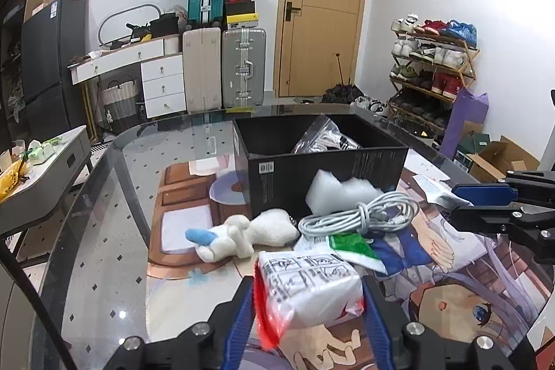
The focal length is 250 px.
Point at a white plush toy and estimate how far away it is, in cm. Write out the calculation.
Location: (271, 229)
Opposite edges: (236, 214), (249, 256)
Apparent span = √((249 - 236)² + (256 - 214)²) = 44 px
Real span ≈ 3.7 cm
Distance = focal length · real span / apparent span = 250 · 3.7 / 44 = 21.0 cm
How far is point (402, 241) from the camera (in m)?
0.244
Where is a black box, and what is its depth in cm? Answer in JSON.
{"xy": [276, 178], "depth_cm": 21.5}
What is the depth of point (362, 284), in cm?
11.2
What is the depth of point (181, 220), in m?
0.237
